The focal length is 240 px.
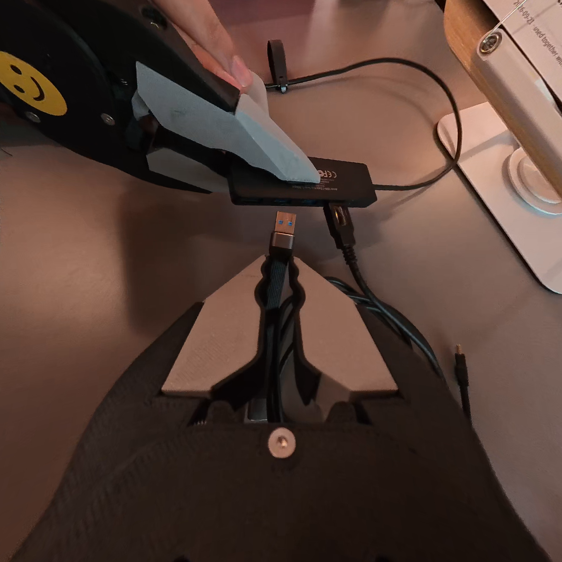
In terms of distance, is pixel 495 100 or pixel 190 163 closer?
pixel 190 163

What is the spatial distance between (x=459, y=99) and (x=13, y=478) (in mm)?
521

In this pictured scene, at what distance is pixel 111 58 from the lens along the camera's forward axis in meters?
0.093

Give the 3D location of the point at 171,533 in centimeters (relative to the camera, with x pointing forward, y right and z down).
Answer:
(3.8, -1.8, 4.1)

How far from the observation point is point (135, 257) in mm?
179

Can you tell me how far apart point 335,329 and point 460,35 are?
26.0 centimetres

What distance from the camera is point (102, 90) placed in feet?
0.334

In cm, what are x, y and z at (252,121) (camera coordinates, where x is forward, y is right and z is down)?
(11.3, -1.4, -7.6)

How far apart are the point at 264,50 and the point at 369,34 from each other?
14.1 centimetres

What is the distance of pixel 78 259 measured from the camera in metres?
0.172

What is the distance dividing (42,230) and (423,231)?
12.50 inches

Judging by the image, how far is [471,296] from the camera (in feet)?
0.716

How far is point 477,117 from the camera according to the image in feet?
0.906

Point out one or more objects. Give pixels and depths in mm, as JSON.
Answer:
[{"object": "loose small connector", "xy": [459, 359], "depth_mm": 192}, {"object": "grey table", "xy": [91, 273], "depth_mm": 171}, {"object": "black plug", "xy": [339, 225], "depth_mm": 154}, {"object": "hub", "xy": [340, 176], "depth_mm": 164}]

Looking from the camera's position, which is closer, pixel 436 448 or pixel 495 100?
pixel 436 448

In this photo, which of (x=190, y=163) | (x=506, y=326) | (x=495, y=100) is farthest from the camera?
(x=506, y=326)

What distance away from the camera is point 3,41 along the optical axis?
0.089 m

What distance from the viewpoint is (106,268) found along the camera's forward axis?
174mm
